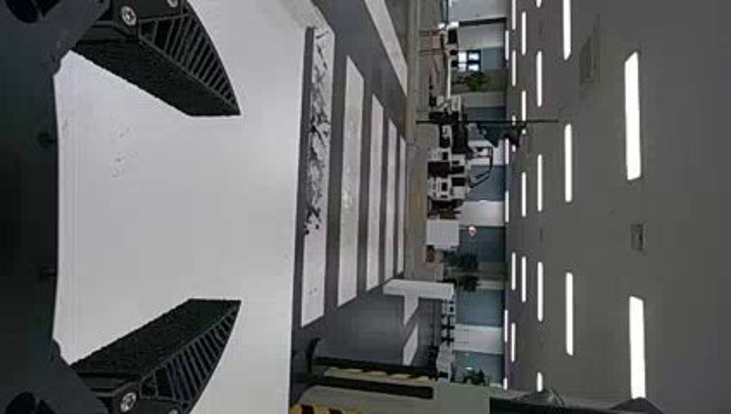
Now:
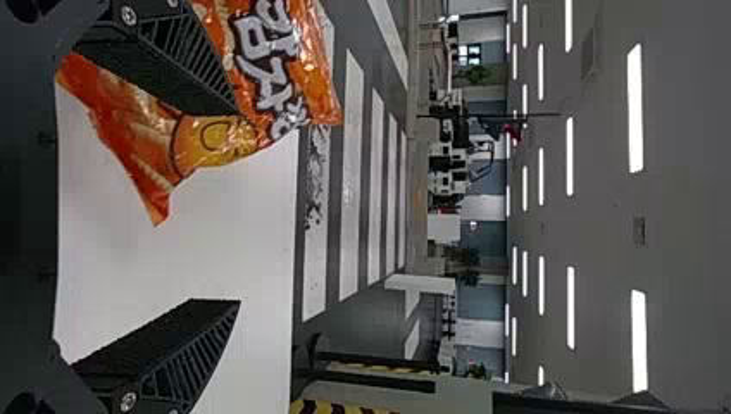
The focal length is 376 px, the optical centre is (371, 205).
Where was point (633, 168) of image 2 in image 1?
[631, 175]
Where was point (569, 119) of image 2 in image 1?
[568, 126]
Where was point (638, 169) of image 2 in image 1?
[636, 176]
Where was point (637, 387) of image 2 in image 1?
[634, 393]
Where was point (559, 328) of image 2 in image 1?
[558, 334]
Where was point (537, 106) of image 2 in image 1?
[535, 112]
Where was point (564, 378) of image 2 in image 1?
[562, 384]
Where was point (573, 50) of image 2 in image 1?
[571, 58]
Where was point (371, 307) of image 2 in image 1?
[370, 313]
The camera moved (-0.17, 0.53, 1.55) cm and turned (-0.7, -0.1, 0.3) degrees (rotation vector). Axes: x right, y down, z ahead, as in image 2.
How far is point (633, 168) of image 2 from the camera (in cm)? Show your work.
Match in image 1: (631, 175)
Lens distortion: small
With the camera's turn undone = (631, 175) rotated by (0.7, 0.1, -0.3) degrees = (632, 169)
Shift in x = 632 - 633 = -1 px, too small to triangulate
Depth ~ 371.6 cm
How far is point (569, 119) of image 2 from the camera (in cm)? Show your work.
Match in image 1: (568, 126)
Lens distortion: small
With the camera's turn undone = (568, 126) rotated by (0.7, 0.1, -0.3) degrees = (569, 120)
Shift in y = 120 - 119 = 1 px, too small to triangulate
Depth ~ 608.2 cm
